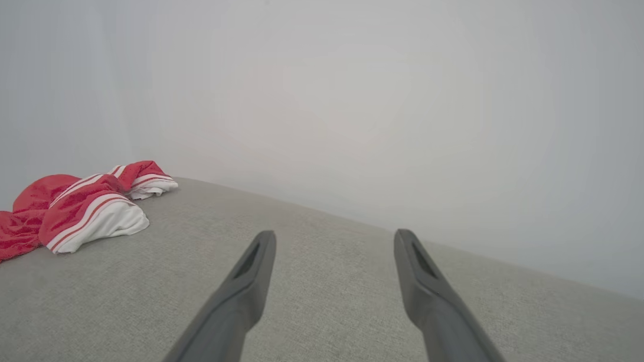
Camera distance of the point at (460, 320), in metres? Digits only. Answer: 0.065
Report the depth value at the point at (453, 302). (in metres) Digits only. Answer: 0.070
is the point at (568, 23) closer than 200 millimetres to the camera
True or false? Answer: False.
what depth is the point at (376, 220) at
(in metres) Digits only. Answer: 0.641
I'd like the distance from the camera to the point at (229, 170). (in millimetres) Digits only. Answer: 799
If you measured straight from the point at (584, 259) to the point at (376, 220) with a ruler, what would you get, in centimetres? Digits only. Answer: 38.3
